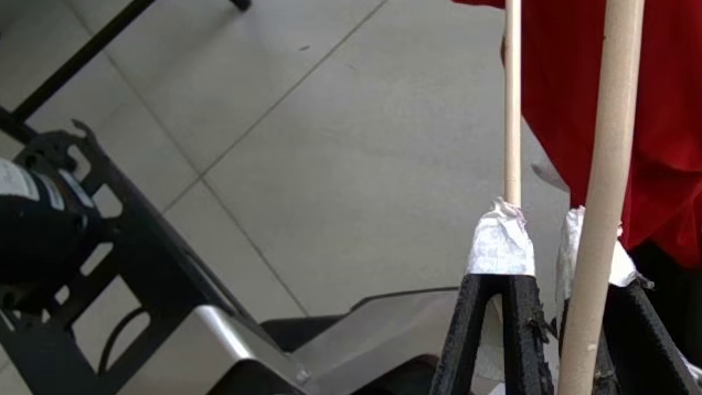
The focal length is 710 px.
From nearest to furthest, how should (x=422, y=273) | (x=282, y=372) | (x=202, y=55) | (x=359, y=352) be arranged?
(x=282, y=372) → (x=359, y=352) → (x=422, y=273) → (x=202, y=55)

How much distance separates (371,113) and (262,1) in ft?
1.03

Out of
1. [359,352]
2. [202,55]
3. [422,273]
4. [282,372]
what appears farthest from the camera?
[202,55]

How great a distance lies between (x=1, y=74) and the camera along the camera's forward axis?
1.50 m

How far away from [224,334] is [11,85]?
115.4cm

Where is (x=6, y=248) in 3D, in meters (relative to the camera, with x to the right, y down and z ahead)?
(-0.231, 0.037, 0.538)

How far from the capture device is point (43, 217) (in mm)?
550

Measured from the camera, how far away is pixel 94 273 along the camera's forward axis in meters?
0.57

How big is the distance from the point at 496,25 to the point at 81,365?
749 mm

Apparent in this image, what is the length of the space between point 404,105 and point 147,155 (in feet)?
1.50

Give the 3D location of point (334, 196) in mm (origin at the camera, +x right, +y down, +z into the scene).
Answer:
(-19, 0, 1079)

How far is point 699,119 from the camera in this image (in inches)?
15.18

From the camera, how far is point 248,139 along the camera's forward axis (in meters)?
1.19

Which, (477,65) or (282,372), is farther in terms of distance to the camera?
(477,65)

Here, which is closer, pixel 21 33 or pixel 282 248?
pixel 282 248

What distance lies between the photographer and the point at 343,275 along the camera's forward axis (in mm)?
1030

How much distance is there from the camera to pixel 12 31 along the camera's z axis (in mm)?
1525

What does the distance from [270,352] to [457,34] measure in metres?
0.70

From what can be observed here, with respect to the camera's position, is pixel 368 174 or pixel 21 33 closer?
pixel 368 174

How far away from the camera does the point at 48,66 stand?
145.1 centimetres

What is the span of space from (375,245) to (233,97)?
1.233ft

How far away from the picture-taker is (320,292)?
103.7 centimetres

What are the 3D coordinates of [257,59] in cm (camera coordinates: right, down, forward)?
(-14.3, -22.2, 123.2)
